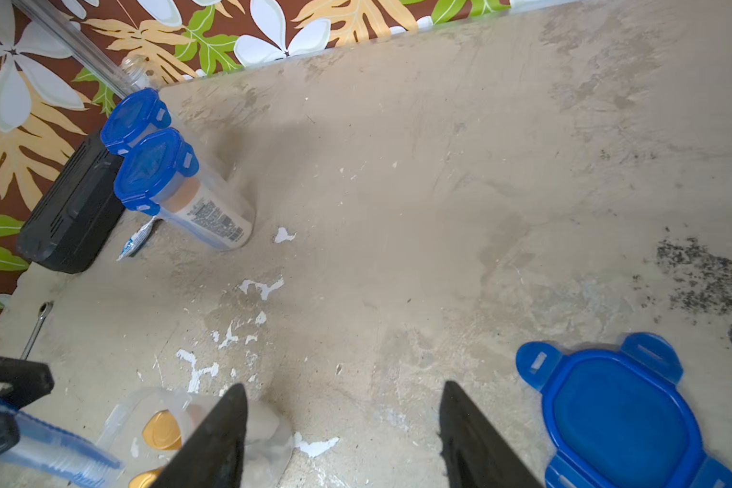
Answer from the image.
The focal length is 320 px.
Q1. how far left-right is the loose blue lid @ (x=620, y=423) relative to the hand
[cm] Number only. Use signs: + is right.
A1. 19.3

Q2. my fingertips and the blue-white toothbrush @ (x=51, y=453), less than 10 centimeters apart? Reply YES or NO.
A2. NO

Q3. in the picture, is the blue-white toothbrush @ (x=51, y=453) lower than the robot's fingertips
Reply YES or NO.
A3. YES

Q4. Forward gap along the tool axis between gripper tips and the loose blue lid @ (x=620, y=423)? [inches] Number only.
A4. 3.2

